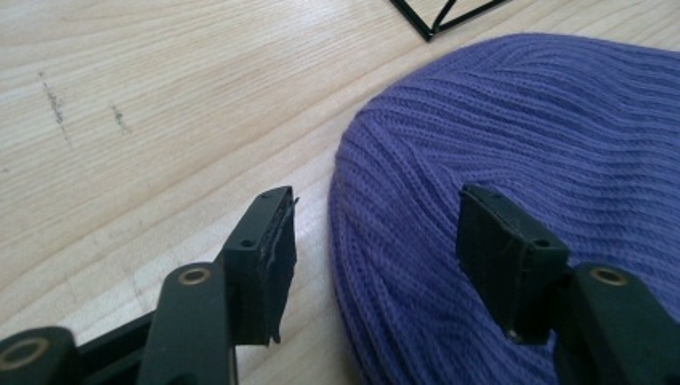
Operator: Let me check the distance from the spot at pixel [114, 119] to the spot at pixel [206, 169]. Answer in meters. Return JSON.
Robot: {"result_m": 0.047}
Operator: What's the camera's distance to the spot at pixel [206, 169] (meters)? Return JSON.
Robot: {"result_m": 0.143}
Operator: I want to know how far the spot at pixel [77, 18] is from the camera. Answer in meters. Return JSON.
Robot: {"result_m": 0.164}
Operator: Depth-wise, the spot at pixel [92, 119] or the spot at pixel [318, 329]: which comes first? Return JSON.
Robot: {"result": "spot at pixel [318, 329]"}
